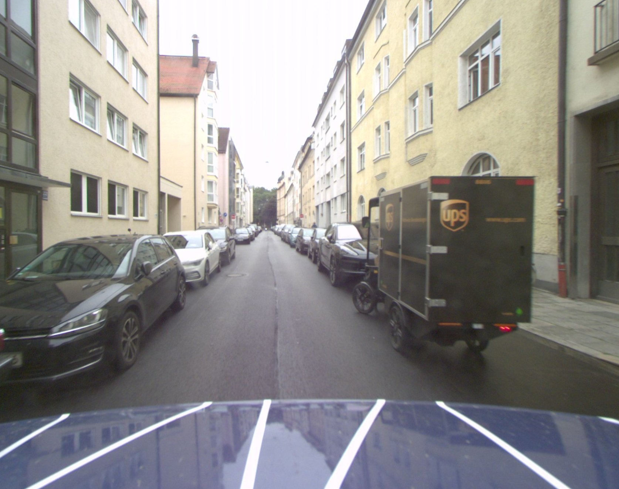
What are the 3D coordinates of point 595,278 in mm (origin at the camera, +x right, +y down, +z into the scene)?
(5332, 624, 7196)

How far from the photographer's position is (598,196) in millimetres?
7125

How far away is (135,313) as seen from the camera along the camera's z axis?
3.78m

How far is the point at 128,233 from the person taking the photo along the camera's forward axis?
11.2 meters

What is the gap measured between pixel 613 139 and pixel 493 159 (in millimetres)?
2536

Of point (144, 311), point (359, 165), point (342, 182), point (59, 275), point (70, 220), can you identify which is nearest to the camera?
point (144, 311)

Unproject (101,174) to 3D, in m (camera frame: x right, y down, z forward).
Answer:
(-7.08, -2.36, 10.49)

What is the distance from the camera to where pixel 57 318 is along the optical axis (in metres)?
3.01

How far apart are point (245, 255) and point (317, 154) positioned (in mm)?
24497

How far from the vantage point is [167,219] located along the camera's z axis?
17.9 m

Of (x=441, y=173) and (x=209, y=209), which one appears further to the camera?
(x=209, y=209)

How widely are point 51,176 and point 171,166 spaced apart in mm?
19213

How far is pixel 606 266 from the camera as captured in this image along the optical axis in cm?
710

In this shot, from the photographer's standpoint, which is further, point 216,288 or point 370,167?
point 370,167

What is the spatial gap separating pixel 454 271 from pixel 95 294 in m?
3.81

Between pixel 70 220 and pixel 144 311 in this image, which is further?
pixel 70 220

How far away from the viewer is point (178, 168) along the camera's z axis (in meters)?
26.2

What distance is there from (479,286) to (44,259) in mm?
5226

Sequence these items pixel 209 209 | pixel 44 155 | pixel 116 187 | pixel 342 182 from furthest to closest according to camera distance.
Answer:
1. pixel 209 209
2. pixel 342 182
3. pixel 116 187
4. pixel 44 155

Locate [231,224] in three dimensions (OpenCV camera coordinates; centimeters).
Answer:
(-1228, -312, 5008)

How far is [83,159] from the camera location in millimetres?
9415

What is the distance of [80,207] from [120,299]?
7459mm

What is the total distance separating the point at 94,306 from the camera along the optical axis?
3.31 m
